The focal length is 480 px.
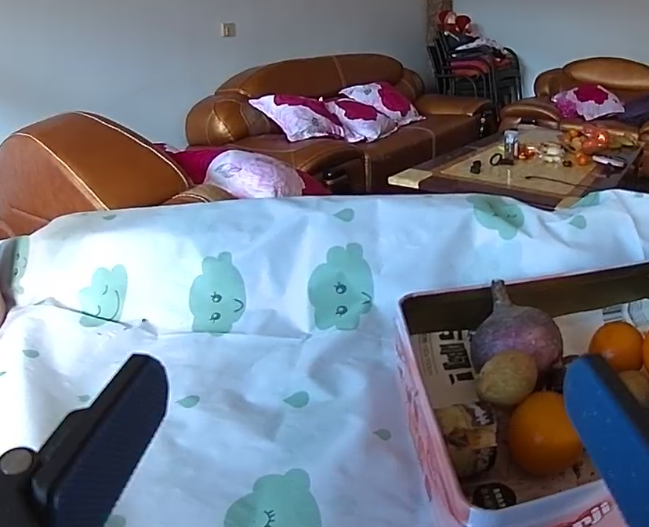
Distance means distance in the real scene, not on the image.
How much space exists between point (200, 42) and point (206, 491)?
2.817 m

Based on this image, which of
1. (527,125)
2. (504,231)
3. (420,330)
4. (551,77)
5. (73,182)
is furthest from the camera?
(551,77)

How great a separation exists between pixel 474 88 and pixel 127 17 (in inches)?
112.95

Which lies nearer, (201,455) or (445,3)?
(201,455)

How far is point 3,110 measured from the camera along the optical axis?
1.830 meters

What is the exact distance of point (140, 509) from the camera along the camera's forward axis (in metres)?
0.191

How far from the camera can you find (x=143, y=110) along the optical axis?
2.411 meters

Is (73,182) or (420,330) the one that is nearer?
(420,330)

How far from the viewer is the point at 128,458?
0.085 metres

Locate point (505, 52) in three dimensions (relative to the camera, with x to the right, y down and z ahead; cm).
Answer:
(164.0, -191.8, 384.2)

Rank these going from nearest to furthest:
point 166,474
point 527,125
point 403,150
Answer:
point 166,474, point 403,150, point 527,125

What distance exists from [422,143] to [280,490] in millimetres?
2697

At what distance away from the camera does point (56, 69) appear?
1970mm

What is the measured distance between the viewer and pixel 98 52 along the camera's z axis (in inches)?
83.33

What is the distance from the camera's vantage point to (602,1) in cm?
322.3

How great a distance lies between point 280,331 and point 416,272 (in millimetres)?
99

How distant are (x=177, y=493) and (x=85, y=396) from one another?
0.351 ft

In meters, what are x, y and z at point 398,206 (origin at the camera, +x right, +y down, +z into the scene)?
(0.053, -0.041, 0.339)

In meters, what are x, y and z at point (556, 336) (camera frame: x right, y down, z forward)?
(0.118, 0.039, 0.224)

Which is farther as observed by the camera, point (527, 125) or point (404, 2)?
point (404, 2)

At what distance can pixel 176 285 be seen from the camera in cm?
34.8

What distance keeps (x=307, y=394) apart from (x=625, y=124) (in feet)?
11.314

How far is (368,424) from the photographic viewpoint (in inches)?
9.31
